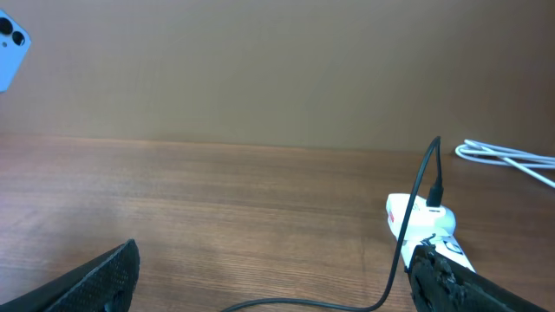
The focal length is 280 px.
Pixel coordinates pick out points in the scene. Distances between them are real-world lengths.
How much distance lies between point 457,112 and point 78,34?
80.3 centimetres

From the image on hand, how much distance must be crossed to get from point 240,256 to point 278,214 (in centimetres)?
9.8

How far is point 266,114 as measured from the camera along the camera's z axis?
61.6cm

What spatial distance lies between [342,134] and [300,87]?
138 mm

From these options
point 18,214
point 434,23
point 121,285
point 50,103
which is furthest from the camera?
point 50,103

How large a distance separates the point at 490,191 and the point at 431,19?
12.61 inches

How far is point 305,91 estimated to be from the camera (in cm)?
58.5

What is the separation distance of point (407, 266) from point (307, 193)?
18.9cm

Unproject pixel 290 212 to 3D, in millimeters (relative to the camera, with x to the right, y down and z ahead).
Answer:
(24, 86, 423)

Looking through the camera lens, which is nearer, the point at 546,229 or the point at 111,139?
the point at 546,229

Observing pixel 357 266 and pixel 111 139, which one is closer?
pixel 357 266

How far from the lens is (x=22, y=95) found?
66.5cm

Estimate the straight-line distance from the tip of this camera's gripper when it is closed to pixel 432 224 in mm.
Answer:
291

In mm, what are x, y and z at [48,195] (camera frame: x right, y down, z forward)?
(-378, 67, 464)

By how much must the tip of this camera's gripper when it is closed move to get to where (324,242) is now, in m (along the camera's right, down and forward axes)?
(0.066, 0.079, 0.272)

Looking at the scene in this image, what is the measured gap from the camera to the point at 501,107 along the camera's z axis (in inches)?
21.84

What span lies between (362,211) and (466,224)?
144mm

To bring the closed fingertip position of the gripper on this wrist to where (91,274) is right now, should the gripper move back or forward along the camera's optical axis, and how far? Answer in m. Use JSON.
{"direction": "back", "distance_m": 0.024}

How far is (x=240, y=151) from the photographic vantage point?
0.621 meters

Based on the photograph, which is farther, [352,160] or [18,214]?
[352,160]

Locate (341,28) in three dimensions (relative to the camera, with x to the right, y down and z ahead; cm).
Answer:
(12.5, -23.8, 52.5)

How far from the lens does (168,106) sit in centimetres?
63.5

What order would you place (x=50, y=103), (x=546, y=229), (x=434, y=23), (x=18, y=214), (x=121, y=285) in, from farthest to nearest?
(x=50, y=103), (x=434, y=23), (x=18, y=214), (x=546, y=229), (x=121, y=285)

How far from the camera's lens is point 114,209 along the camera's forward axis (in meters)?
0.430

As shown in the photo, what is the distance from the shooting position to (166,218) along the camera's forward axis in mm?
410

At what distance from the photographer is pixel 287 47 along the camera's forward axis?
550 mm

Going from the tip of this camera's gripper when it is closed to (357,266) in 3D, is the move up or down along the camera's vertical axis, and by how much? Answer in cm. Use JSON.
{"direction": "down", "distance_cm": 9.6}
